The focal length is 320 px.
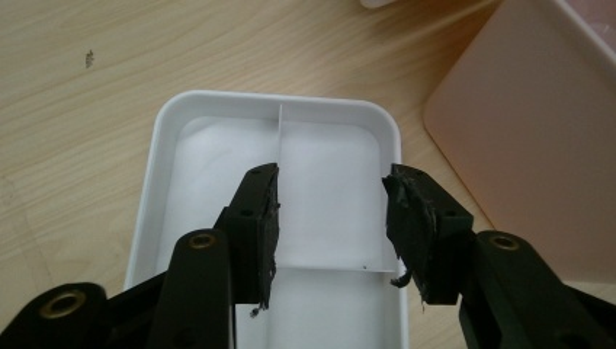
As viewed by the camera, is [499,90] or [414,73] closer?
[499,90]

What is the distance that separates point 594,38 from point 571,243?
10.1 centimetres

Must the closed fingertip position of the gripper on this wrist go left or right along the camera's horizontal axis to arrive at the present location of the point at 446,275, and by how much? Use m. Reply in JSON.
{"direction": "right", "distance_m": 0.025}

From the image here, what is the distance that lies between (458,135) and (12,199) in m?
0.298

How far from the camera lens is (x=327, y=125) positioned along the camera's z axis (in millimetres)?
235

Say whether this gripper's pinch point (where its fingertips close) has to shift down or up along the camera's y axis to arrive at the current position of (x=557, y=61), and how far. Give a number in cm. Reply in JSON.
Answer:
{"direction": "up", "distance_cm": 5.3}

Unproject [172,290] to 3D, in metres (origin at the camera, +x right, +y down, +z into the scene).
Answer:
(-0.024, 0.021, 0.057)

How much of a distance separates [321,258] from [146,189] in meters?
0.117

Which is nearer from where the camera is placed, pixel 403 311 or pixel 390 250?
pixel 403 311

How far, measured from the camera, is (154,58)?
24.4 centimetres

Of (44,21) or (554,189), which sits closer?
(554,189)

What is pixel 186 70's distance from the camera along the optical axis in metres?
0.243

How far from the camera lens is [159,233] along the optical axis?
0.668 ft

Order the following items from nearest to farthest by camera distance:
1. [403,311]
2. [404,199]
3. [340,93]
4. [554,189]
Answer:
[404,199], [554,189], [403,311], [340,93]

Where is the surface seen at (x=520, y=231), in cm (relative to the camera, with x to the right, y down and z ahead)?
(12.9, 3.5, 19.0)

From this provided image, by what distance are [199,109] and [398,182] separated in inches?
6.86

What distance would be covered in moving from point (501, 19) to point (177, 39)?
223 mm

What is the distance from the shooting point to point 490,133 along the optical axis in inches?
7.00

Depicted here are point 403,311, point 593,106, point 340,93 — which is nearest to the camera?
point 593,106

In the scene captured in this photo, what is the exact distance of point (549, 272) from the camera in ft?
0.195

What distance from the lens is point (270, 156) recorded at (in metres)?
0.226

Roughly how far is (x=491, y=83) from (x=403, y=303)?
0.127 meters

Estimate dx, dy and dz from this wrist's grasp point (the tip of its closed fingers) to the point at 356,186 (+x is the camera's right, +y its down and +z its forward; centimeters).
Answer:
(2.5, 0.1, 11.0)

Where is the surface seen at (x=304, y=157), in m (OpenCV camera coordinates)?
(-0.003, -0.012, 0.227)

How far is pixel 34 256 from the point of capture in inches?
7.85

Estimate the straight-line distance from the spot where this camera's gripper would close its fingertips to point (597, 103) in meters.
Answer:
0.107

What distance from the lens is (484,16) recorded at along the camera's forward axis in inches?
10.80
